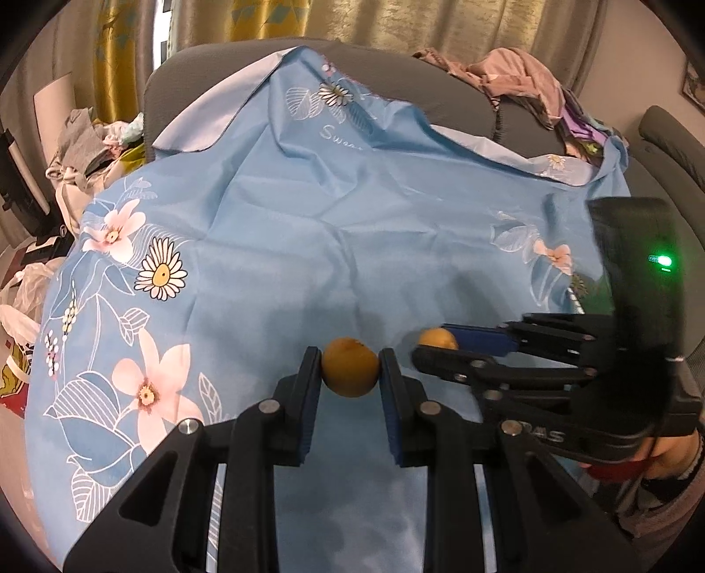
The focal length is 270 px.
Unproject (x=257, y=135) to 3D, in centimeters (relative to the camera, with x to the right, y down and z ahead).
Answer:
(-15.1, -24.3, 36.1)

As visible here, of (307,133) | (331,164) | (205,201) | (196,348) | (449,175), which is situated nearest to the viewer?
(196,348)

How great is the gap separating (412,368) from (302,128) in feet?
1.286

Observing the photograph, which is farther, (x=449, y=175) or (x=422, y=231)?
(x=449, y=175)

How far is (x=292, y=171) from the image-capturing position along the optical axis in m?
0.337

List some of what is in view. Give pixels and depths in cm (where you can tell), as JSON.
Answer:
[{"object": "grey sofa", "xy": [211, 65]}, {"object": "blue floral cloth", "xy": [352, 211], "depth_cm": 27.3}]

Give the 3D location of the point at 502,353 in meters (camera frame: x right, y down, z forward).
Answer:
(0.096, 0.042, 0.152)

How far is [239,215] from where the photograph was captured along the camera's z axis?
243 millimetres

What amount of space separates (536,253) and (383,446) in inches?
11.98

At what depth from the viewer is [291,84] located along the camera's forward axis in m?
0.351

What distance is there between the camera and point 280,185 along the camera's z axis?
0.313m

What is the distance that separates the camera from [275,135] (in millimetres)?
356

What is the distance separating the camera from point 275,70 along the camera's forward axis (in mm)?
329

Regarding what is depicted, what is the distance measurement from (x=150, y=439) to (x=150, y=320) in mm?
92

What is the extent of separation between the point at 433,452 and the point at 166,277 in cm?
24.2

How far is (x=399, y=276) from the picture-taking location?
25.9cm

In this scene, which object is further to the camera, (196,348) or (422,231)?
(422,231)

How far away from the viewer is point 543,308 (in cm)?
27.1
